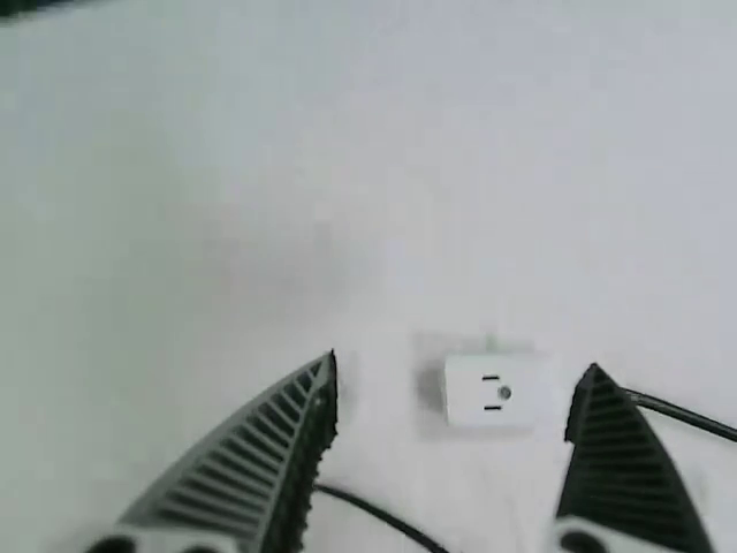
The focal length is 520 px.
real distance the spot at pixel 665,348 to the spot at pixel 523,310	6 centimeters
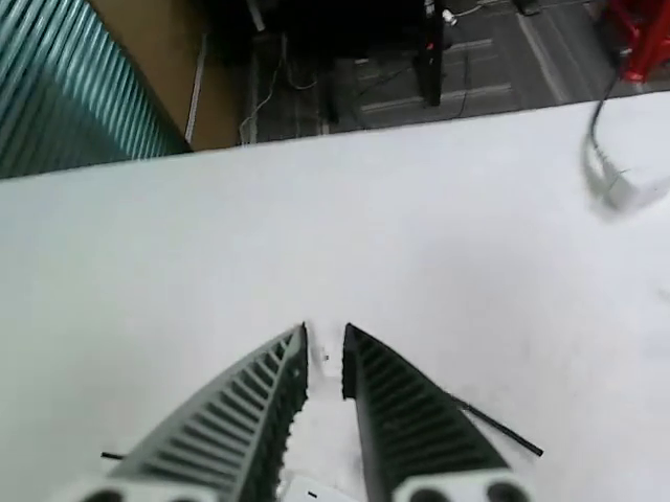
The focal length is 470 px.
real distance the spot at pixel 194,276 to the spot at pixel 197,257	2 centimeters
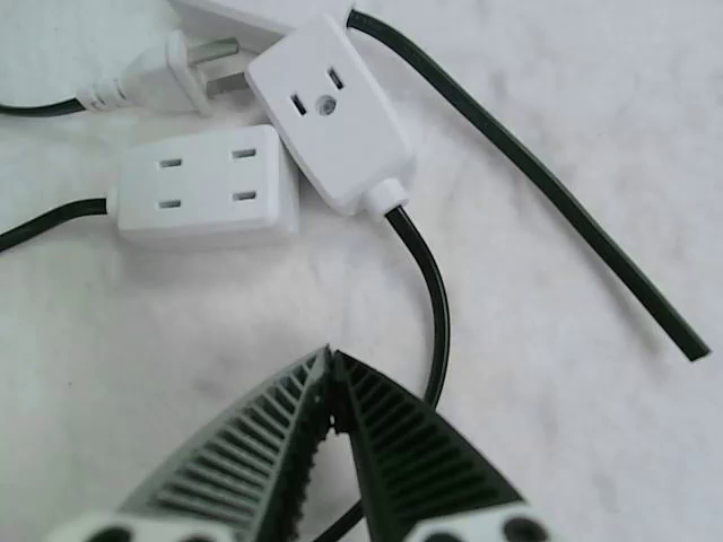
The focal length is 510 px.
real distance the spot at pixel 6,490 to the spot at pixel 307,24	17 centimeters
